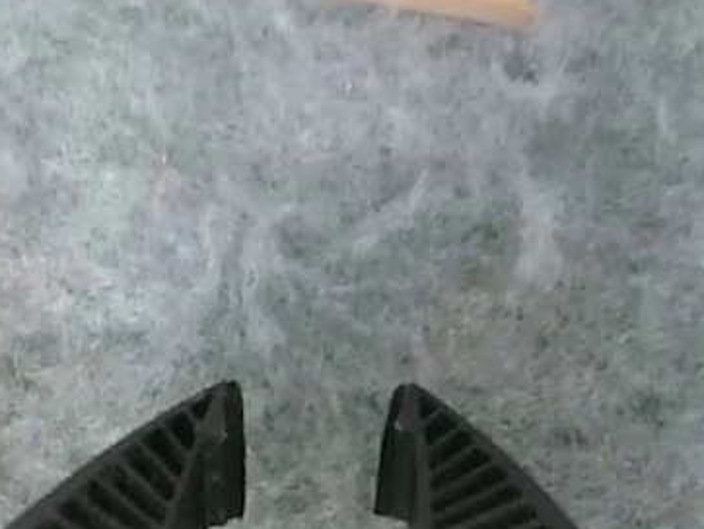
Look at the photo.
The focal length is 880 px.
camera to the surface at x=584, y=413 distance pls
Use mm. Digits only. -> 156
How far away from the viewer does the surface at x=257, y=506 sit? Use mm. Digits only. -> 148
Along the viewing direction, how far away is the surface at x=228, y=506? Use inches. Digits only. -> 4.6
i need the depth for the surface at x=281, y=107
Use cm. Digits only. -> 15.5
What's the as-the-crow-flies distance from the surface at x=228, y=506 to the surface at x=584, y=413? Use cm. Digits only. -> 6.9
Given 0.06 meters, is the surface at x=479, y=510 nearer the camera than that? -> No.
